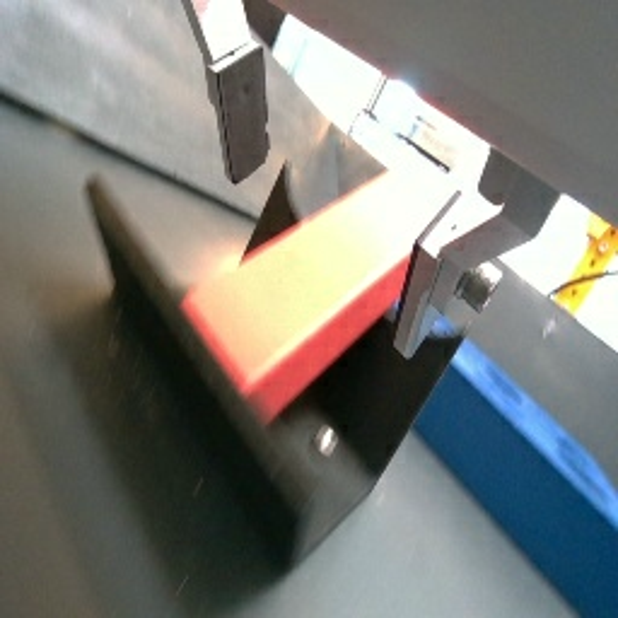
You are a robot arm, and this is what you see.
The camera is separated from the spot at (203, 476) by 12.6 centimeters.
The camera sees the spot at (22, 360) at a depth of 11.4 centimeters.
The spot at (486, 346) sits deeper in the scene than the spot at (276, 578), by 42.8 centimeters.
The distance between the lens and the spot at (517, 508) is 24.9 centimeters.
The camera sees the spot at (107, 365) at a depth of 13.5 centimeters.
